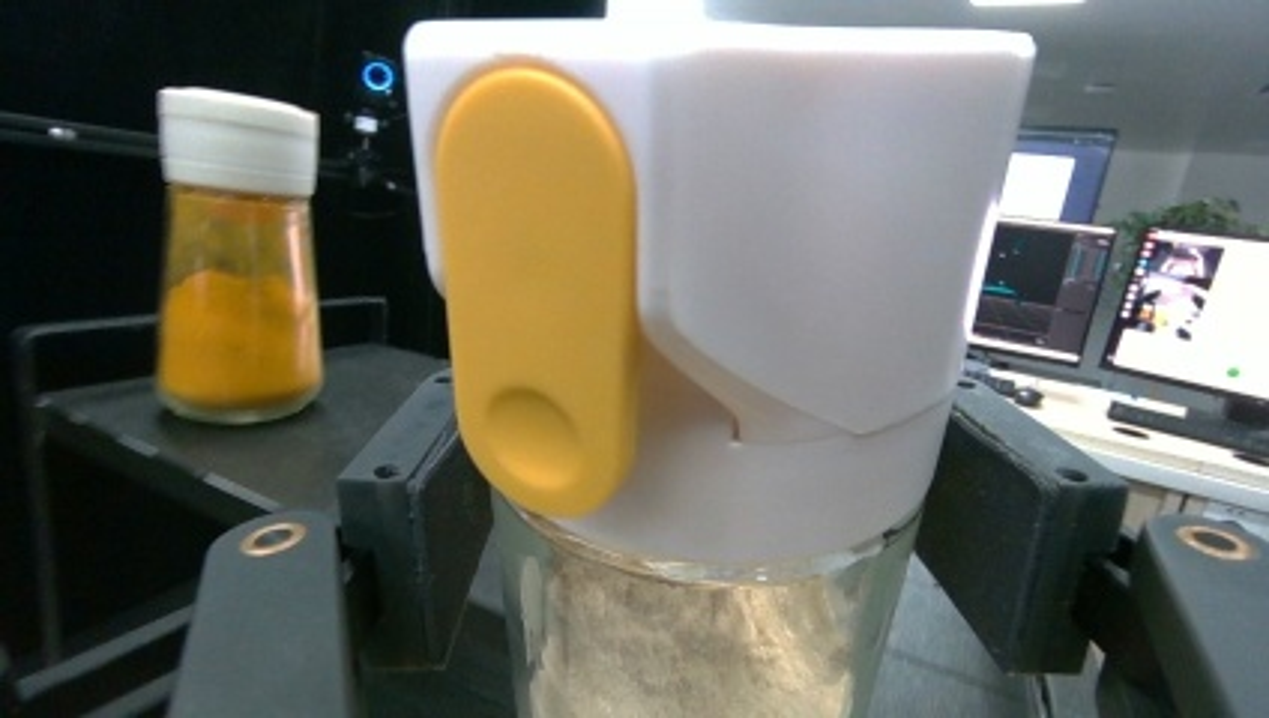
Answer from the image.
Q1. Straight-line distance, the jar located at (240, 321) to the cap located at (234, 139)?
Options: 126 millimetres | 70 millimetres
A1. 70 millimetres

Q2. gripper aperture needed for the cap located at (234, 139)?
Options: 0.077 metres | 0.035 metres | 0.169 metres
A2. 0.035 metres

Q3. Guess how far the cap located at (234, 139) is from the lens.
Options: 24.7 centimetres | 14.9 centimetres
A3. 24.7 centimetres

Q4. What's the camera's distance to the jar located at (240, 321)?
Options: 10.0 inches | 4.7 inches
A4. 10.0 inches

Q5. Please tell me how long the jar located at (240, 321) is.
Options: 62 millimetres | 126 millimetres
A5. 126 millimetres

